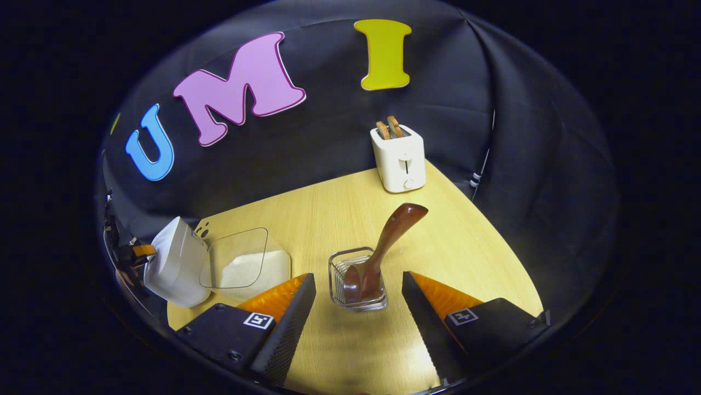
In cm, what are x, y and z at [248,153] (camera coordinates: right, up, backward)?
(-32.6, 17.6, -47.8)

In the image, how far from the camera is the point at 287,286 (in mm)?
115

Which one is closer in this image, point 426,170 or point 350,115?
point 350,115

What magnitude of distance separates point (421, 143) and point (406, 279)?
0.392 metres

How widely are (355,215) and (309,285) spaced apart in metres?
0.354

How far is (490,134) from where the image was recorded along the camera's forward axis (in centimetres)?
45.3

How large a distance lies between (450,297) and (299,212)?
0.517 metres

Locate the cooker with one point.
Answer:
[175,269]

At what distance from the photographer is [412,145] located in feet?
1.309

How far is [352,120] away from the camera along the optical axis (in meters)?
0.494

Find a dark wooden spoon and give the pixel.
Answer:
[386,241]

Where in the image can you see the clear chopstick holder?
[357, 286]

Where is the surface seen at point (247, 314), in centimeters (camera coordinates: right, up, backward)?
(-5.6, -6.8, -6.4)

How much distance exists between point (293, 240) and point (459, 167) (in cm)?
67.5

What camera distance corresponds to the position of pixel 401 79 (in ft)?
1.295

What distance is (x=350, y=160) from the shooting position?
24.28 inches

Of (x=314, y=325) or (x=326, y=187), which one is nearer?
(x=314, y=325)

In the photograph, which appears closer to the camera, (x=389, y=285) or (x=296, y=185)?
(x=389, y=285)

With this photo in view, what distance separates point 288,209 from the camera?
57.8 cm

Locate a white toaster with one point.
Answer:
[400,157]

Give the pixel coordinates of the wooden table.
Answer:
(328,219)

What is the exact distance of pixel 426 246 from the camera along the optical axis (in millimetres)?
333
